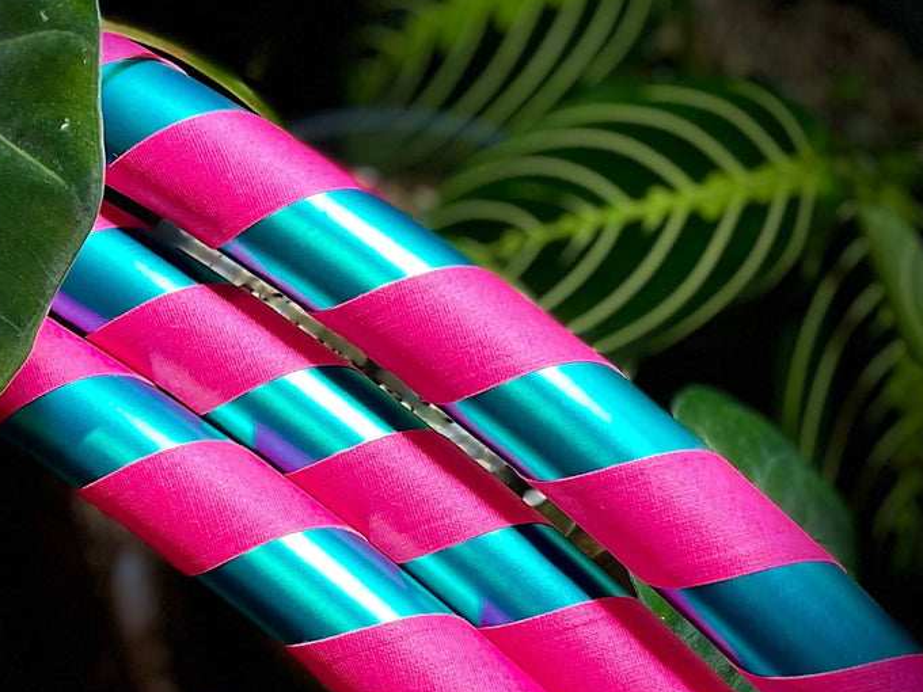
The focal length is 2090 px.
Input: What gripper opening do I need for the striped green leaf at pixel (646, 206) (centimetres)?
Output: 5.1
